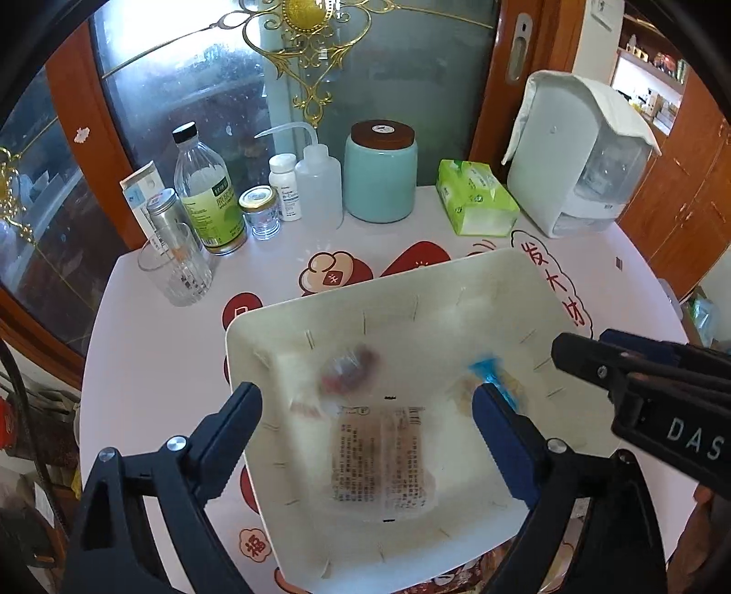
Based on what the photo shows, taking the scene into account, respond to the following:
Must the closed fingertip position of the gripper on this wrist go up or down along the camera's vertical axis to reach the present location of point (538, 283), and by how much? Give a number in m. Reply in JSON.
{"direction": "up", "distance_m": 0.064}

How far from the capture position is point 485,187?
0.363 metres

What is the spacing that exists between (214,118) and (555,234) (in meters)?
0.587

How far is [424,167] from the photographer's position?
0.485 meters

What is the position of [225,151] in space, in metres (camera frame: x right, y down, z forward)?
(-0.212, -0.241, 0.342)

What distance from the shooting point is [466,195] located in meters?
0.375

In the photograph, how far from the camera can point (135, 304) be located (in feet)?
1.088

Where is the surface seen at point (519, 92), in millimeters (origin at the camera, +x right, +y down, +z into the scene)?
(281, -391, 333)

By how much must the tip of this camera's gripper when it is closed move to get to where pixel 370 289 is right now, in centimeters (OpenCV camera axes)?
(0.7, -5.3, 12.3)

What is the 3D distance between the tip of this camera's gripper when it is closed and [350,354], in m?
0.168

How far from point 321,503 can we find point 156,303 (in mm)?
348

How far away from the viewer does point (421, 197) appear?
1.499 ft

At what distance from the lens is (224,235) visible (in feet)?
1.137

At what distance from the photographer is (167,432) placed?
0.243 metres

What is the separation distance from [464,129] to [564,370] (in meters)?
0.500

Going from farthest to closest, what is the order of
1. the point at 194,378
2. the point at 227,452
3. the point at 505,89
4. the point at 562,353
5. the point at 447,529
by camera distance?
the point at 505,89
the point at 194,378
the point at 447,529
the point at 562,353
the point at 227,452

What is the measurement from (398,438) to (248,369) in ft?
0.467

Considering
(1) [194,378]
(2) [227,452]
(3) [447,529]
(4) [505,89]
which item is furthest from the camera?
(4) [505,89]

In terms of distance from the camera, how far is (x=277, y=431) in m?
0.244

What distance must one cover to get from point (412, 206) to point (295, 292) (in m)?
0.230

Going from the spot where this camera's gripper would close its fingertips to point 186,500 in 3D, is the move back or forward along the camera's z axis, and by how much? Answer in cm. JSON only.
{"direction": "back", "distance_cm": 8.5}

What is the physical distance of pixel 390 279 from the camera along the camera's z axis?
251 mm

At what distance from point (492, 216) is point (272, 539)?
18.00 inches

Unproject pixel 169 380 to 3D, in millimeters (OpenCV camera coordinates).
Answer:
(-238, 87, 276)

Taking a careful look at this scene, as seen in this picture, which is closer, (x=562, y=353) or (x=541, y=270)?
(x=562, y=353)

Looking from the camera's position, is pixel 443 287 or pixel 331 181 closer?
pixel 443 287
